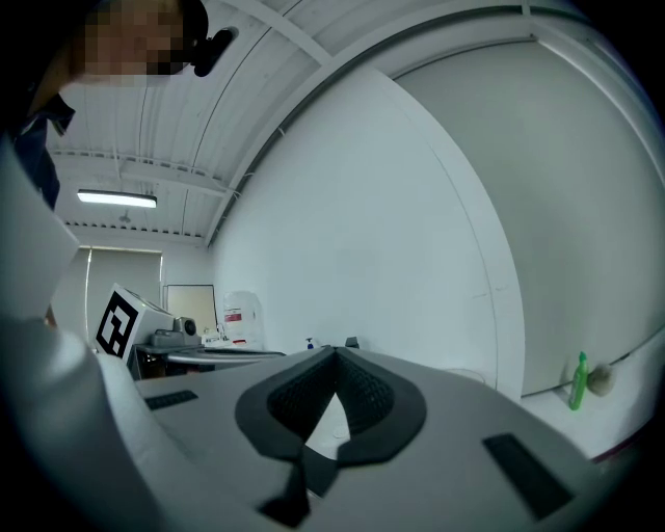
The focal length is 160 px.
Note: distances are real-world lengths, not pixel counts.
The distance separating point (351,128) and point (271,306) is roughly 131.9 cm.
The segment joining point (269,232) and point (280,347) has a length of 90.6 cm.
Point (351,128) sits 75.7 cm from the camera.
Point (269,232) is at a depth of 123.1 cm.
